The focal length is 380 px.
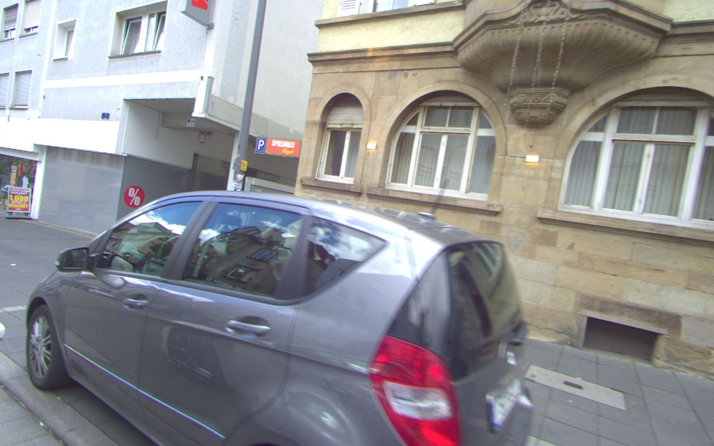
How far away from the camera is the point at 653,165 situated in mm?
5327

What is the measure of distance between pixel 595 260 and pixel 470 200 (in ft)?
6.77

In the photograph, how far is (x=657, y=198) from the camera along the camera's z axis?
5561mm

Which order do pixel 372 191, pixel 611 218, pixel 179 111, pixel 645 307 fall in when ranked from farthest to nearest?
pixel 179 111 → pixel 372 191 → pixel 611 218 → pixel 645 307

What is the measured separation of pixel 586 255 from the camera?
532 cm

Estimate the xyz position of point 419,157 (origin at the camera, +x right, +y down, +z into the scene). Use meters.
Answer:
(1.19, -1.20, 7.24)

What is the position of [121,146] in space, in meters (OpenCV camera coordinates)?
(-7.06, -2.21, 11.57)

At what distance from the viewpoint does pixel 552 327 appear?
17.7 ft

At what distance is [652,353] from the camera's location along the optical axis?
196 inches

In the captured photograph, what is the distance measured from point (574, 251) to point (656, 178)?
5.56 ft

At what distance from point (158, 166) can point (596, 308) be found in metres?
12.8

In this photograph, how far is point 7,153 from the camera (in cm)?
1643

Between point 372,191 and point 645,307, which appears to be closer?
point 645,307

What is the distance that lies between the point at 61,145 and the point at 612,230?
638 inches

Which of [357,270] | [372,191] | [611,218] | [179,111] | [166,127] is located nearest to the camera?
[357,270]

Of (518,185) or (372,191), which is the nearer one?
(518,185)

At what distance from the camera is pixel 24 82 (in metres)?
15.6

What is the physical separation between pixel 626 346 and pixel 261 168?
14900 millimetres

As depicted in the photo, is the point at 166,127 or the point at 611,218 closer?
the point at 611,218

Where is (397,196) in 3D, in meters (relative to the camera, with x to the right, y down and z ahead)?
(0.72, -0.46, 6.78)

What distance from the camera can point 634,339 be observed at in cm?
510

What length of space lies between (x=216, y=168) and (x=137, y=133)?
4.53m

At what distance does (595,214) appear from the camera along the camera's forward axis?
553 centimetres
